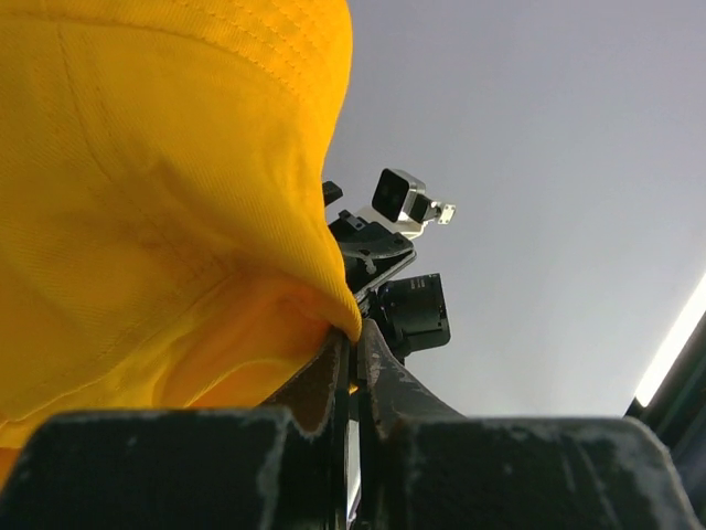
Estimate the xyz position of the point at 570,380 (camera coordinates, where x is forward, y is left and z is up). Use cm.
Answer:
(79.9, -39.5, -21.7)

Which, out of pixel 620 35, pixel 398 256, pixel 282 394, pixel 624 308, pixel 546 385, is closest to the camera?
pixel 282 394

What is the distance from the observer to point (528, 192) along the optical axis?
2.201ft

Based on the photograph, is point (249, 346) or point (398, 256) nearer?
point (249, 346)

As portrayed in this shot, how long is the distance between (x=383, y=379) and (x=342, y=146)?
61.9 cm

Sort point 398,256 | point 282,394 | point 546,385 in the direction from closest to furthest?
point 282,394
point 398,256
point 546,385

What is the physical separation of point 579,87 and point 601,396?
0.56 m

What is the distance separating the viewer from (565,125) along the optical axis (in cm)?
62.9

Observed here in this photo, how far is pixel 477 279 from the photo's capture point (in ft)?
2.42

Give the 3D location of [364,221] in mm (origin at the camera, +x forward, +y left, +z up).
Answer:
(399, -4, 39)

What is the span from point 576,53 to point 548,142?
12.3 cm

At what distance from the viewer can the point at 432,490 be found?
0.098 feet

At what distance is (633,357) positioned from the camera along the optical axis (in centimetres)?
76.9

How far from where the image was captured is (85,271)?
0.399 ft

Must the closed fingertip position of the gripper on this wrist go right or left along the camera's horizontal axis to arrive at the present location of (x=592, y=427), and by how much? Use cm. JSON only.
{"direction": "right", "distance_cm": 2.0}

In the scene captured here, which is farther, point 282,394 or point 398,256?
point 398,256

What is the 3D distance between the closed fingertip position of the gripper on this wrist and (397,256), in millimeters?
199

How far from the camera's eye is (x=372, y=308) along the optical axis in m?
0.42

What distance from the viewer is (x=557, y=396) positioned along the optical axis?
81.5 cm

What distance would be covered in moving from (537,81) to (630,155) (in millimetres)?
183

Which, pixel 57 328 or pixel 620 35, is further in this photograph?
pixel 620 35

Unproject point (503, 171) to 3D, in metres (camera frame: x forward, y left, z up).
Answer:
(0.661, -0.221, 0.142)

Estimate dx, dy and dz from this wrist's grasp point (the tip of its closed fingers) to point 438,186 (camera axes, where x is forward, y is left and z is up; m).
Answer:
(0.529, -0.126, 0.142)

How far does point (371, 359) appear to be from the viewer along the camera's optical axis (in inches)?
3.91

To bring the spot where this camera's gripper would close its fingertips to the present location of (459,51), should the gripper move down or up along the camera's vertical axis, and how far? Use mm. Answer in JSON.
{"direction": "up", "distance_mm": 318}

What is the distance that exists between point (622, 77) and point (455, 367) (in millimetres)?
537

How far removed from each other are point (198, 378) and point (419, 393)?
87 mm
